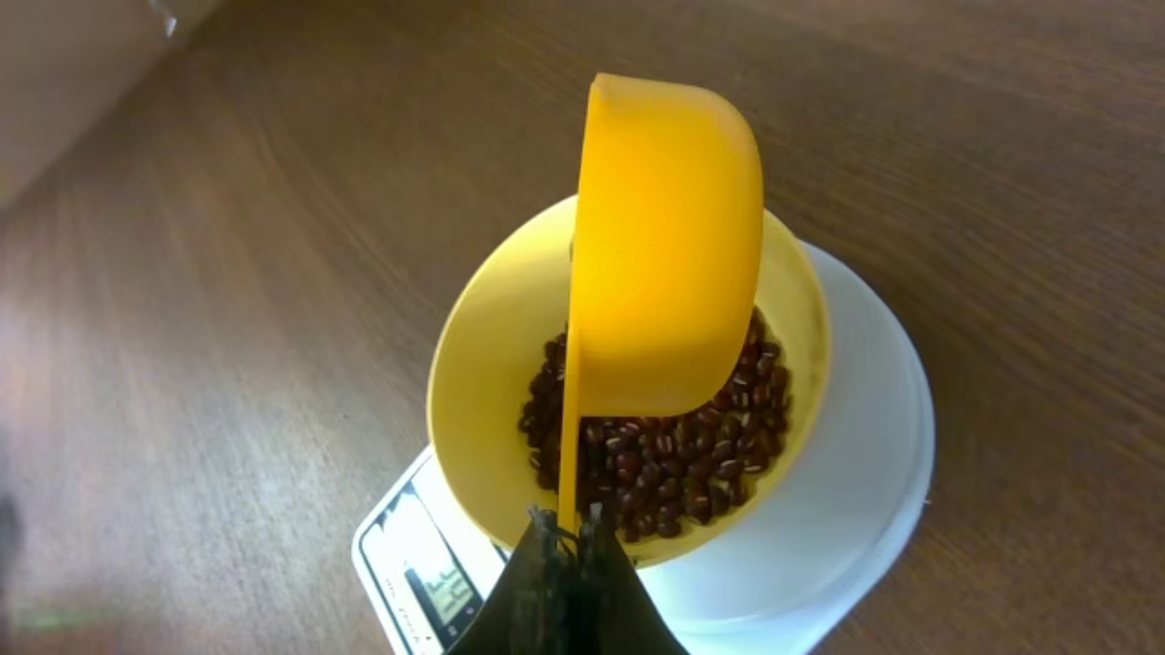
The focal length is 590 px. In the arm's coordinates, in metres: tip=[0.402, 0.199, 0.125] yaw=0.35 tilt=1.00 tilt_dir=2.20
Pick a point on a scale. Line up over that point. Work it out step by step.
Scale: at (787, 572)
Going straight down, the gripper lands at: (704, 596)
Error right in the picture ≈ 0.025 m
Error up in the picture ≈ 0.006 m
Picture right, in the arm's axes = (cos(yaw), sin(yaw)) = (cos(0.35), sin(0.35)) = (0.939, 0.343)
Picture up, in the arm's axes = (-sin(yaw), cos(yaw)) = (-0.343, 0.939)
Move = error right * picture right + error up * picture up = 0.025 * (0.939, 0.343) + 0.006 * (-0.343, 0.939) = (0.021, 0.014) m
Target = tip + move = (0.402, 0.199) + (0.021, 0.014) = (0.423, 0.213) m
Distance to move = sqrt(0.021^2 + 0.014^2) = 0.025 m
Lined up already (within 0.02 m)? 0.025 >= 0.02, so no
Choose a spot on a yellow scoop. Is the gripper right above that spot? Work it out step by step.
Yellow scoop: at (668, 217)
Going straight down, the gripper lands at: (704, 596)
Error right in the picture ≈ 0.021 m (measured parallel to the ground, though from here the point appears left of the landing spot)
Error up in the picture ≈ 0.055 m
Picture right, in the arm's axes = (cos(yaw), sin(yaw)) = (cos(0.35), sin(0.35)) = (0.939, 0.343)
Picture up, in the arm's axes = (-sin(yaw), cos(yaw)) = (-0.343, 0.939)
Move = error right * picture right + error up * picture up = 0.021 * (0.939, 0.343) + 0.055 * (-0.343, 0.939) = (0.001, 0.059) m
Target = tip + move = (0.402, 0.199) + (0.001, 0.059) = (0.403, 0.258) m
Distance to move = sqrt(0.001^2 + 0.059^2) = 0.059 m
Lined up (within 0.02 m)? 0.059 >= 0.02, so no
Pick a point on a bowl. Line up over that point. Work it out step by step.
Bowl: at (506, 315)
Going straight down, the gripper lands at: (704, 596)
Error right in the picture ≈ -0.055 m
Error up in the picture ≈ 0.089 m
Picture right, in the arm's axes = (cos(yaw), sin(yaw)) = (cos(0.35), sin(0.35)) = (0.939, 0.343)
Picture up, in the arm's axes = (-sin(yaw), cos(yaw)) = (-0.343, 0.939)
Move = error right * picture right + error up * picture up = -0.055 * (0.939, 0.343) + 0.089 * (-0.343, 0.939) = (-0.082, 0.065) m
Target = tip + move = (0.402, 0.199) + (-0.082, 0.065) = (0.320, 0.264) m
Distance to move = sqrt((-0.082)^2 + 0.065^2) = 0.105 m
Lined up already (within 0.02 m)? 0.105 >= 0.02, so no
